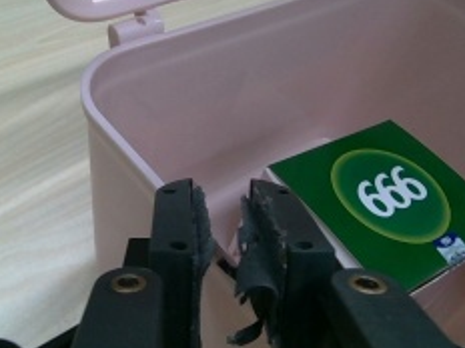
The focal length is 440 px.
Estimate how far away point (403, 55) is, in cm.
25.9
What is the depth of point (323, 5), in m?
0.212
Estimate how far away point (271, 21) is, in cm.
19.5
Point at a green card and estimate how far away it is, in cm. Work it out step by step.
Position in the image: (401, 211)
Edge pixels: (335, 140), (454, 264)
Apparent size = √((454 - 335)² + (264 - 140)²) = 172 px
True size ≈ 7.5 cm
Depth = focal length × true size / apparent size = 440 × 7.5 / 172 = 19.2 cm
